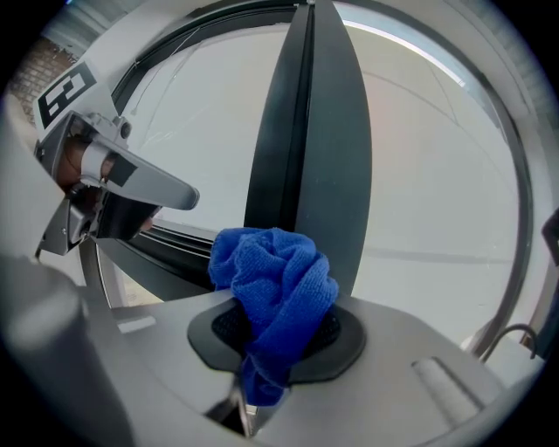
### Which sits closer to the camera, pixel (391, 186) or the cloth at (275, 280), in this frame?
The cloth at (275, 280), it seems.

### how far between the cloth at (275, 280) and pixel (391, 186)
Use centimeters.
Roughly 23.9 centimeters in a straight line.

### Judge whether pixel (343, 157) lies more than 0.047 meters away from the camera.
yes

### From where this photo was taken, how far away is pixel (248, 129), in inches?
I'd estimate 8.1 inches.

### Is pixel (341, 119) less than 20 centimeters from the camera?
yes

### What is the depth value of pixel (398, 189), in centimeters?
Estimated at 17.8 centimeters.

